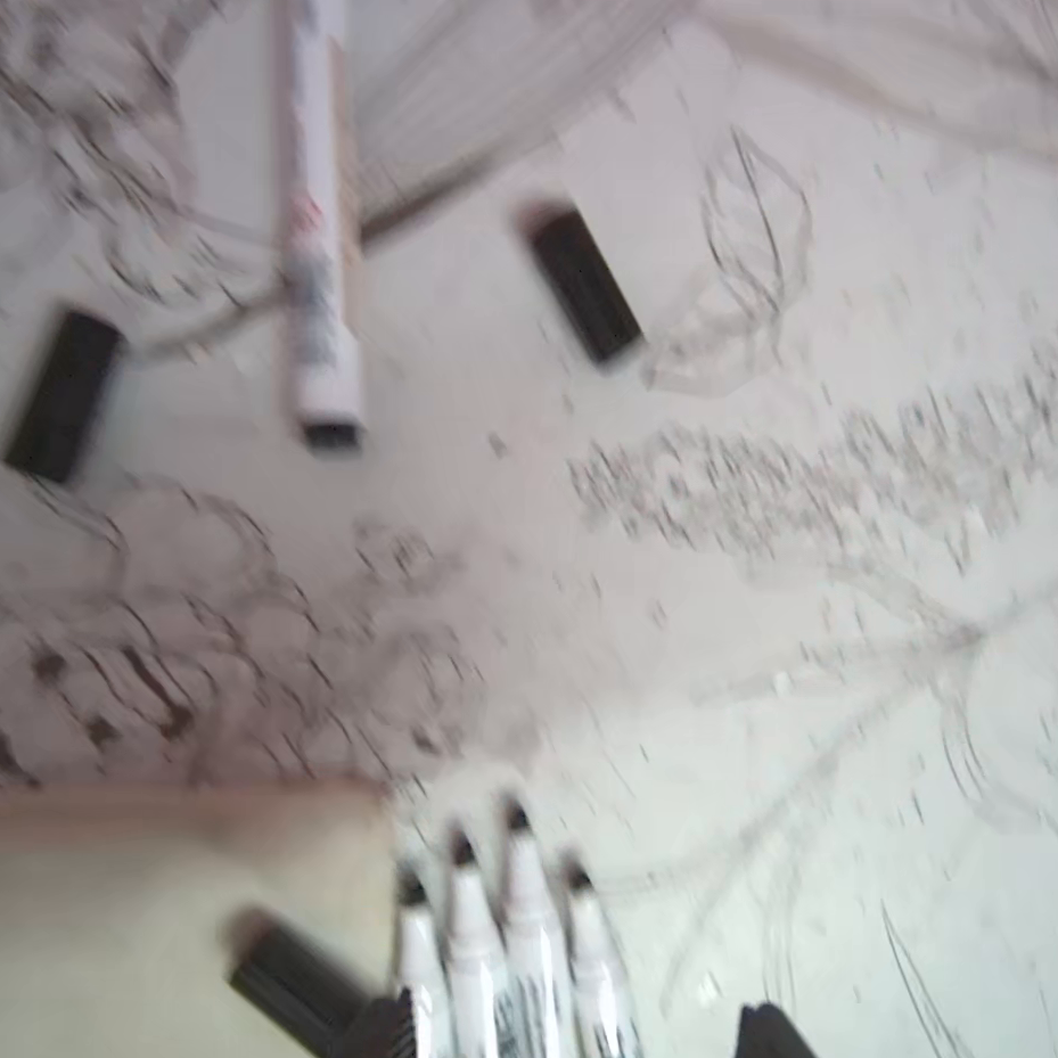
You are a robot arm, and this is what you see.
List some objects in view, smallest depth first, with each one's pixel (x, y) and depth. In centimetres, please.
1. black marker cap: [59, 412]; 15.9 cm
2. black marker cap: [564, 248]; 17.9 cm

